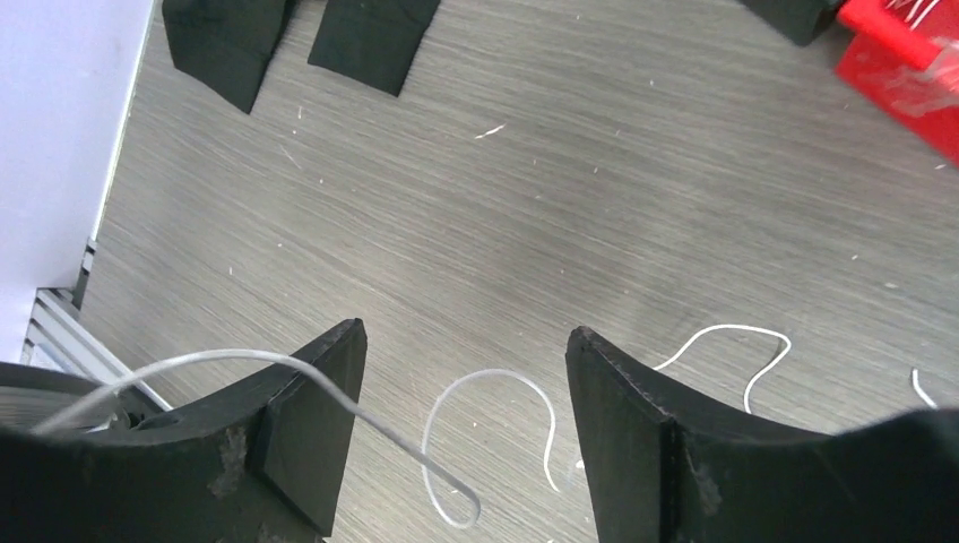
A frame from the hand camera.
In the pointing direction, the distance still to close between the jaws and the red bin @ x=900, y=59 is 4.5 in.
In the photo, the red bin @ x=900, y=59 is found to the right of the gripper.
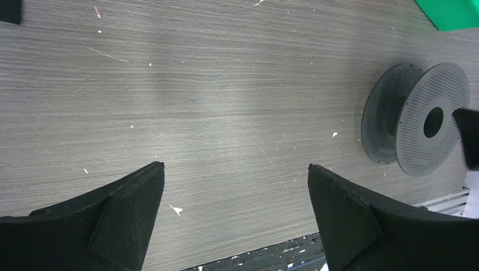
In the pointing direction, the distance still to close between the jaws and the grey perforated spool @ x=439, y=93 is 9.0 in.
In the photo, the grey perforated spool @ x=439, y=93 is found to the right of the gripper.
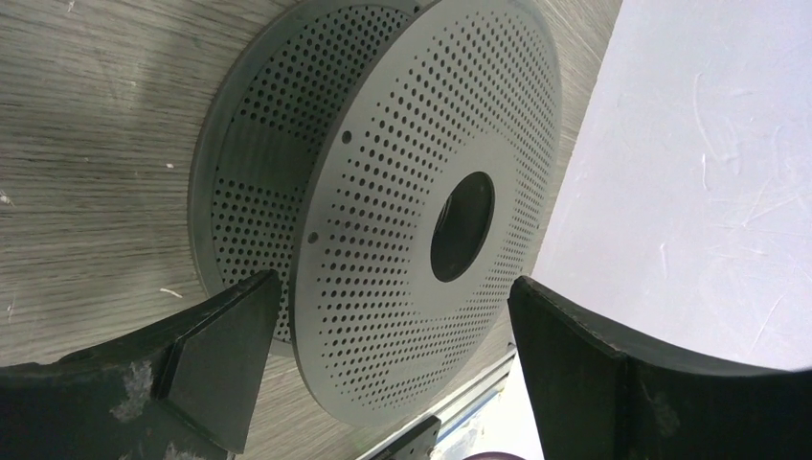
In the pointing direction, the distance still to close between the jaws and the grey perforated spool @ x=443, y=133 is 1.6 in.
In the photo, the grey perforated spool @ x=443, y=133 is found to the right of the gripper.
